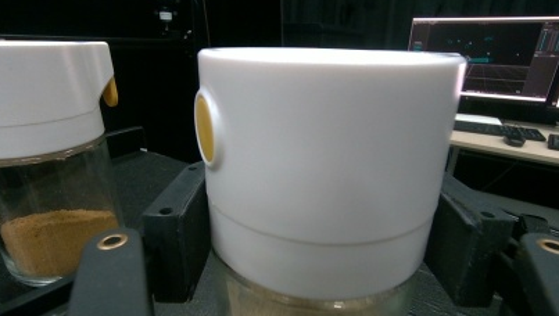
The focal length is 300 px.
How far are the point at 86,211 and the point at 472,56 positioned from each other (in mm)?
2410

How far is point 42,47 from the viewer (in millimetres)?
141

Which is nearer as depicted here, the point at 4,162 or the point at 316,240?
the point at 316,240

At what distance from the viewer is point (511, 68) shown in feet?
6.249

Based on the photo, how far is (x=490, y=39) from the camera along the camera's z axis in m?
1.923

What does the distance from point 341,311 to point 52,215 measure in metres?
0.167

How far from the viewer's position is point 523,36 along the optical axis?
1.838 m

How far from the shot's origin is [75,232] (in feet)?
0.563

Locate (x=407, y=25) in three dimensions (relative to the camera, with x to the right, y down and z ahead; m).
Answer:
(0.973, -1.010, 2.275)

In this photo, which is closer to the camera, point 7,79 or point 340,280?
point 340,280

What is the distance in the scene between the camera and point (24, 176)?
152mm

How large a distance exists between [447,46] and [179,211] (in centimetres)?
244.0

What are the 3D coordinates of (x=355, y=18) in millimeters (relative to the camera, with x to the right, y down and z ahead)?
(628, -1146, 2464)

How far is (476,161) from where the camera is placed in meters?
1.686

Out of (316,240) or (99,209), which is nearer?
(316,240)

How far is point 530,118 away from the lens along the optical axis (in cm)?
194.3

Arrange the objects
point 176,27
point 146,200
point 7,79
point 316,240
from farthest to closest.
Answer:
1. point 176,27
2. point 146,200
3. point 7,79
4. point 316,240

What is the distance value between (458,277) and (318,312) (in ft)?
0.116

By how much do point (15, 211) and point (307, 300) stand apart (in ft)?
0.555

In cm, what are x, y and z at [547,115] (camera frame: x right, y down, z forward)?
(171.9, -27.2, 189.7)

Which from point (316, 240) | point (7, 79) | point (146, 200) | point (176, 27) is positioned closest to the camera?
point (316, 240)

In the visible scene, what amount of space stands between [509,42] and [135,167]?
92.58 inches

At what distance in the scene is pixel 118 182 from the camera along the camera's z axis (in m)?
0.319
